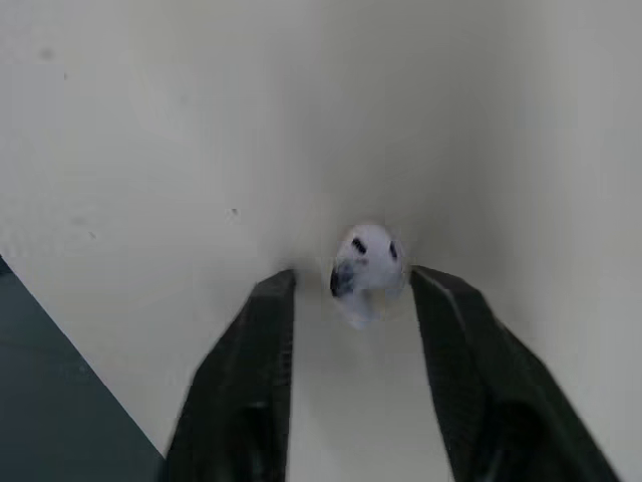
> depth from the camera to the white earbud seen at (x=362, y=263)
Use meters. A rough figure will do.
0.09
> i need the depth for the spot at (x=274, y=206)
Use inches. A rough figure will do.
4
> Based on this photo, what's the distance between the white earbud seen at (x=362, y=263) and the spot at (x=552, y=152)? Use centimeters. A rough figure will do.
5
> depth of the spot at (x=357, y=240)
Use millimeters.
92
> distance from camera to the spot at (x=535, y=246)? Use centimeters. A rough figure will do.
10
